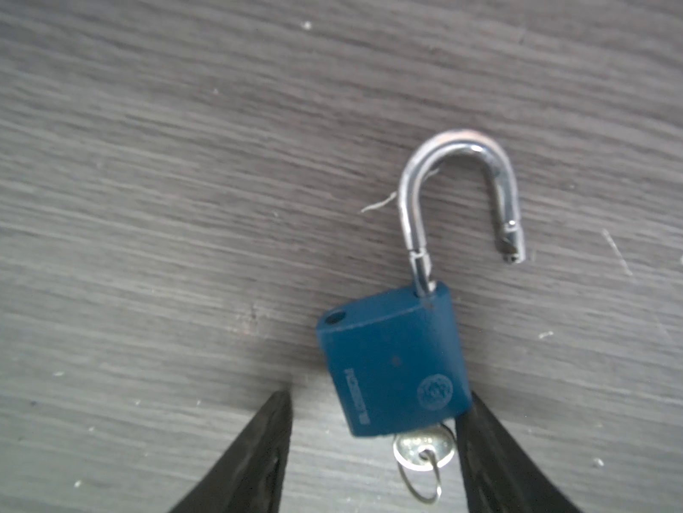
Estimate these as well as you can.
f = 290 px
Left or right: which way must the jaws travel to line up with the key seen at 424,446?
right
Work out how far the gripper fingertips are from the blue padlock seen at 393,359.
30 millimetres
